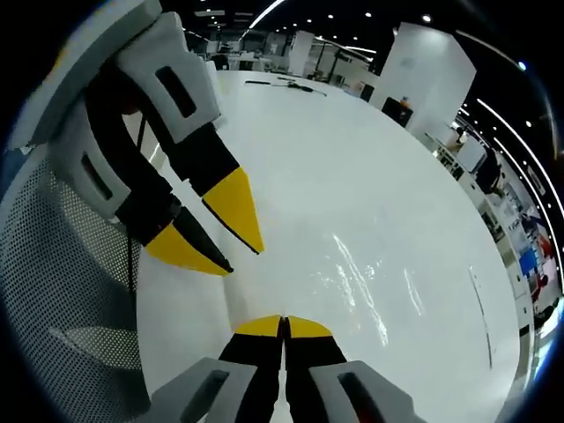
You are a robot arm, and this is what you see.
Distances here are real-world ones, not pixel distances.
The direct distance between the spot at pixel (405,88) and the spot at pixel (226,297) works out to 252 cm.
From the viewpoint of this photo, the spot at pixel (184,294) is 15 cm away.
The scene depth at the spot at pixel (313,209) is 25 cm.
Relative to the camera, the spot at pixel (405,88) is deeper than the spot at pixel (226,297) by 121 cm.
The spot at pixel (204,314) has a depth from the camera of 14 cm.
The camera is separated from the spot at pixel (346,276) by 20 cm.
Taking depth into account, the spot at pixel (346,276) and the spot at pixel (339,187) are 16 cm apart.
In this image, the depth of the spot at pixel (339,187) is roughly 29 cm.
